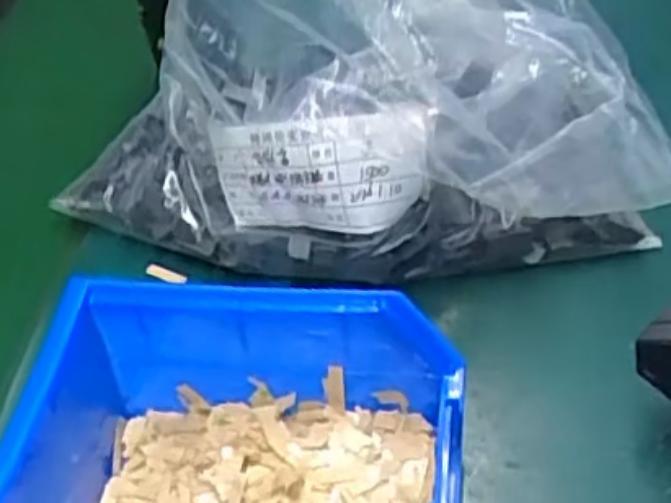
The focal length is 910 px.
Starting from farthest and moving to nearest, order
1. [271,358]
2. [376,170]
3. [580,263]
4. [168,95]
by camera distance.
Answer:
[168,95] > [580,263] > [376,170] > [271,358]

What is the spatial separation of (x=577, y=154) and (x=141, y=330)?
0.18m

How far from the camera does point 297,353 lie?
1.081 feet

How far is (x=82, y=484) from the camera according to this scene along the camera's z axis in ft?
1.13

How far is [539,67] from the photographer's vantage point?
0.36 m

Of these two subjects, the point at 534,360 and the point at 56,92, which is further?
the point at 56,92

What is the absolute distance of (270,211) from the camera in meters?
0.41

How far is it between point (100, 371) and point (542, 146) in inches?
7.76

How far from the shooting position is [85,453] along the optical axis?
0.35 meters

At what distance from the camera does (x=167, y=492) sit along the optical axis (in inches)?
13.25

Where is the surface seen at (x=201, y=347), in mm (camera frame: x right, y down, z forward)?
(-48, 35, 335)

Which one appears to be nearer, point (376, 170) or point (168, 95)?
point (376, 170)

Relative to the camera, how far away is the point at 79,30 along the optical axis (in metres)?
0.55

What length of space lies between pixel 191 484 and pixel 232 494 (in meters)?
0.02

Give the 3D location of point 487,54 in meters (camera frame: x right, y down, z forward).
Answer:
(0.064, -0.083, 0.379)

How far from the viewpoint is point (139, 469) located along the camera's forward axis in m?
0.35

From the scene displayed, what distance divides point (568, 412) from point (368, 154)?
13.1 cm

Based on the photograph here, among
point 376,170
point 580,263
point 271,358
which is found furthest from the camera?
point 580,263

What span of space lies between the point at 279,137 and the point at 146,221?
9.5 centimetres

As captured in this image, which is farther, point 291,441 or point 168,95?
point 168,95

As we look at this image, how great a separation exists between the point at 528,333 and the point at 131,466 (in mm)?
171

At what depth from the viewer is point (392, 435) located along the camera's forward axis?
335 millimetres

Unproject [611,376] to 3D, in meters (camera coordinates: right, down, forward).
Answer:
(0.114, 0.052, 0.373)
